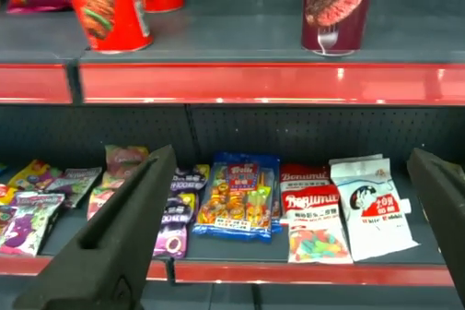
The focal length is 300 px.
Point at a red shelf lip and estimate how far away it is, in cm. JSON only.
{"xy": [435, 84], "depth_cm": 29.4}
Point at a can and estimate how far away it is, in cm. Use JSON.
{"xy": [333, 17], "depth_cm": 27.9}
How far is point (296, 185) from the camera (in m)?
0.70
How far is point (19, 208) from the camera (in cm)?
69.3
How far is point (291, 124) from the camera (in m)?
0.72
